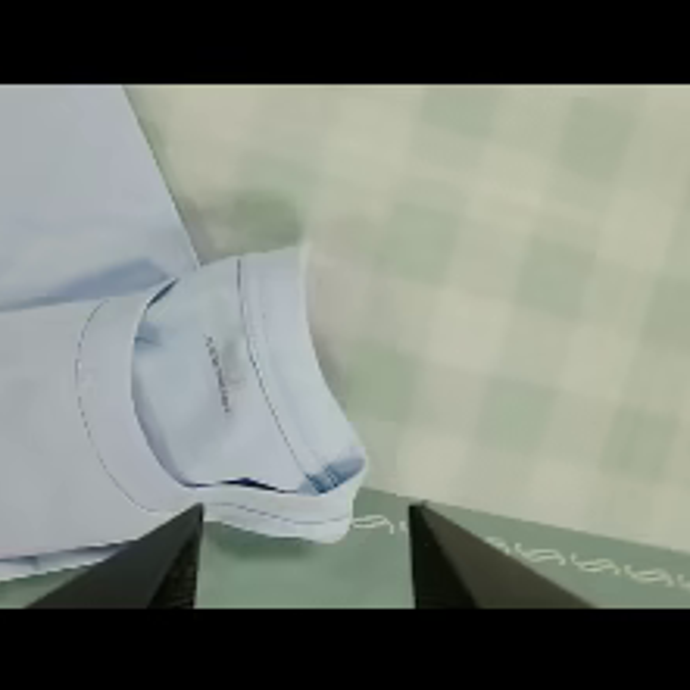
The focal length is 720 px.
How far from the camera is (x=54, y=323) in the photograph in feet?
1.153

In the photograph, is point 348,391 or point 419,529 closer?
point 419,529

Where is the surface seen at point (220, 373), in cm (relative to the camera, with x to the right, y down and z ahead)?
(-6.1, 1.4, 34.9)

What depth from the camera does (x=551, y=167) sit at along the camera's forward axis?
1.391ft

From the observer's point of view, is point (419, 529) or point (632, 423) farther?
point (632, 423)

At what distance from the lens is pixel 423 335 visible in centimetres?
40.8

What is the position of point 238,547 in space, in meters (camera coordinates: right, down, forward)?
(-0.059, 0.113, 0.391)

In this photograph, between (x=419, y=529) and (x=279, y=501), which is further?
(x=279, y=501)

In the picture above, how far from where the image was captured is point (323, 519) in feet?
1.216

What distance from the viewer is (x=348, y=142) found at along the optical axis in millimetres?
392

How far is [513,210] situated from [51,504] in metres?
0.295

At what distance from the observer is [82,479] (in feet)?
1.105

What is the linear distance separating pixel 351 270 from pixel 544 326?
12.0 cm

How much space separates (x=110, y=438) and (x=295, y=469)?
92 millimetres

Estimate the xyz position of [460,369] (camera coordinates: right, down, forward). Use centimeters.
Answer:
(6.6, 1.4, 41.3)

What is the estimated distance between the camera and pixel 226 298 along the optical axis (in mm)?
352

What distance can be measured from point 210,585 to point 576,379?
0.243 m

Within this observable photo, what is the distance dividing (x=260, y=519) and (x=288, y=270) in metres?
0.130

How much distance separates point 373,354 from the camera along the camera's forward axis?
0.402 m

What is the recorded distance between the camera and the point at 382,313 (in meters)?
0.403

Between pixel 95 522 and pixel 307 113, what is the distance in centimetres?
23.7
